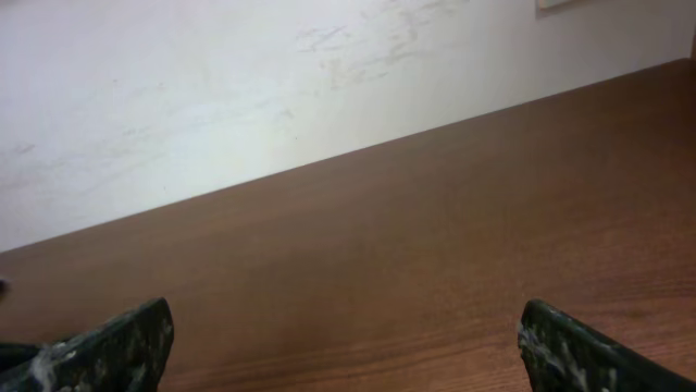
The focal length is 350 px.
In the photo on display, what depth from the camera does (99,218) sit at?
2.219 ft

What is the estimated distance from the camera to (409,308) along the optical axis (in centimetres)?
30.4

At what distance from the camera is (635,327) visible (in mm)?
238

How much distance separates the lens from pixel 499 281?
30.1 cm

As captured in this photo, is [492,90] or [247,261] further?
[492,90]

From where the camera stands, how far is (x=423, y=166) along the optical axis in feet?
1.676

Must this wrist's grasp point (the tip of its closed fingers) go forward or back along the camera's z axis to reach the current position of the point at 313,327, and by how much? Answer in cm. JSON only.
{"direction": "forward", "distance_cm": 22.2}

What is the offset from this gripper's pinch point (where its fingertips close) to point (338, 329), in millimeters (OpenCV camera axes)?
(-5, 83, 213)

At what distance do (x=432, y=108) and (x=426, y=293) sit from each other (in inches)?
14.67

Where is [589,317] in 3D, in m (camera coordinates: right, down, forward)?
(0.176, 0.088, 0.252)

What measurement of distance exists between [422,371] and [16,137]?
2.419 ft

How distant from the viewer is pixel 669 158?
14.65 inches

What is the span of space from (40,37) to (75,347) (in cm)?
66.3

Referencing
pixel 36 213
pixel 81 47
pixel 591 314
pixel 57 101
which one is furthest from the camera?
pixel 36 213

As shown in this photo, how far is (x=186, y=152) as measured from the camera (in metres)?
0.619

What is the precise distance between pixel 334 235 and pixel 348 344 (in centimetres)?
15.6

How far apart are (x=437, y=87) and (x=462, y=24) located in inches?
3.86

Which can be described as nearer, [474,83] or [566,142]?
[566,142]

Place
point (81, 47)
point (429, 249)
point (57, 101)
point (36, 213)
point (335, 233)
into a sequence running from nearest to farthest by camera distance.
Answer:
point (429, 249), point (335, 233), point (81, 47), point (57, 101), point (36, 213)

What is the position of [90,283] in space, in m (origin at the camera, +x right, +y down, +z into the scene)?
(-0.362, 0.127, 0.498)

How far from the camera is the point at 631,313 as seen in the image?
0.808 ft

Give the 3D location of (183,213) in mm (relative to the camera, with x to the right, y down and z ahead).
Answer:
(-281, 34, 611)

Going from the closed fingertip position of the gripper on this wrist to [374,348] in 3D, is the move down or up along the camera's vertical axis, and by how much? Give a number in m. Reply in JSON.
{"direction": "down", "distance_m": 0.088}

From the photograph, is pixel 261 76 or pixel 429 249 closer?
pixel 429 249

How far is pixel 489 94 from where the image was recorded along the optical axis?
58.7 centimetres

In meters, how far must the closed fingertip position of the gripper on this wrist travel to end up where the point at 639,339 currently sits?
0.245

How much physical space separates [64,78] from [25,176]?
0.215 metres
